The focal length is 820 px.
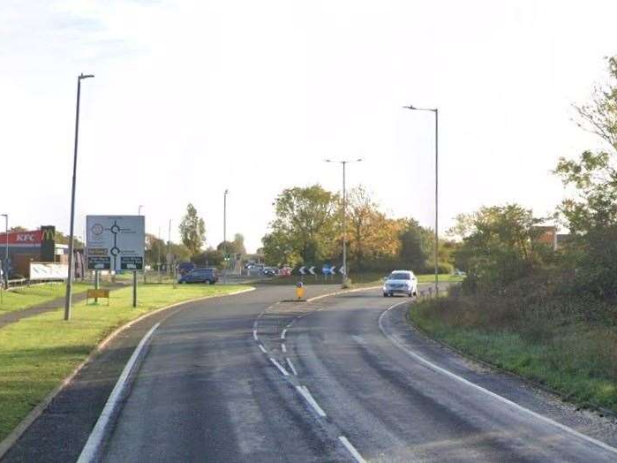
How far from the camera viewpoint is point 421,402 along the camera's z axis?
1416 cm

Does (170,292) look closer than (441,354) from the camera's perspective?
No

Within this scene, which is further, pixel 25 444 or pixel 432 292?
pixel 432 292

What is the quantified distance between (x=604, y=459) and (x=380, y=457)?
2.70 metres

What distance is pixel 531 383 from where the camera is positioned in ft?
54.2

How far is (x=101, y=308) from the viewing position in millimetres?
38420

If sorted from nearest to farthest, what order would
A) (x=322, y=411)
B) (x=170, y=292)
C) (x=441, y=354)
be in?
1. (x=322, y=411)
2. (x=441, y=354)
3. (x=170, y=292)

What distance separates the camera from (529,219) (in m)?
33.6

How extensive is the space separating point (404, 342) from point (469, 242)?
38.2ft

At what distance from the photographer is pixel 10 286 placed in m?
50.1

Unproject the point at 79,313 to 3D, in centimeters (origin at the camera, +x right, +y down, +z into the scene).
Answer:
(-980, 349, 3473)

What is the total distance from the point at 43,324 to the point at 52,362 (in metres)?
10.7

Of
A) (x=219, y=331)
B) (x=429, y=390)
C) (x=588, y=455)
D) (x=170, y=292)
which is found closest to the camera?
(x=588, y=455)

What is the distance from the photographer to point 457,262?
136ft

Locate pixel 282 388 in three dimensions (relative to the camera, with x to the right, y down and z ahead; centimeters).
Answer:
(-51, 301, 1567)

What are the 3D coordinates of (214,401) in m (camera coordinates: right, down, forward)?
(-1.63, 2.93, 14.07)

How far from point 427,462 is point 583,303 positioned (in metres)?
16.6

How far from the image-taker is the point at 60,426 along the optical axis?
1183 centimetres

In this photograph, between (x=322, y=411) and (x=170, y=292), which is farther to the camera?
(x=170, y=292)

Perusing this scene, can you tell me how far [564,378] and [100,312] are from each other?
24.6 metres

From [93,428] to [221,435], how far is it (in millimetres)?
1975

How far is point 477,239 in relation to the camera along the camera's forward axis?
3536 centimetres

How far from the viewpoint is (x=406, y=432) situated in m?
11.5
